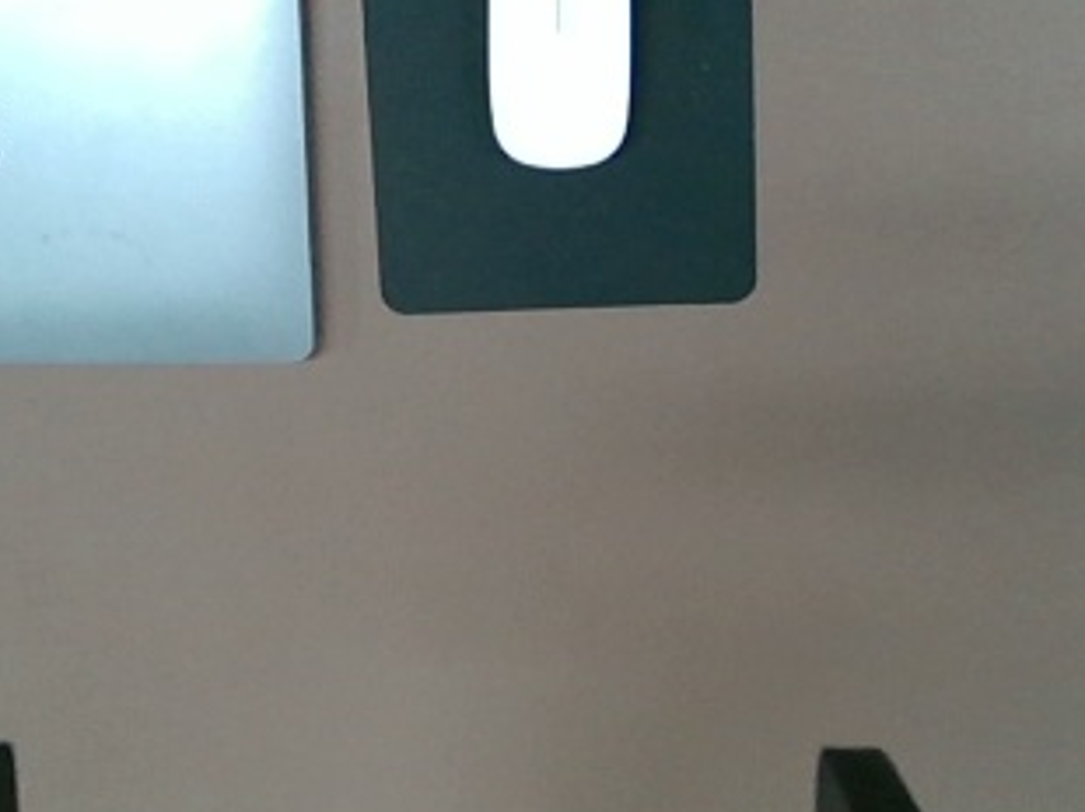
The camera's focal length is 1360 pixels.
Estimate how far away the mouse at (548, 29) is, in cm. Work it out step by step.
Physical size ≈ 6.0 cm
Opposite edges: (488, 29), (631, 29)
Apparent size = 631 - 488 = 143 px
Depth = focal length * physical size / apparent size = 1360 * 6.0 / 143 = 57.1 cm
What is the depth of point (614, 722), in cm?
63.6
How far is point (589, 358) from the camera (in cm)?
60.2
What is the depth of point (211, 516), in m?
0.625
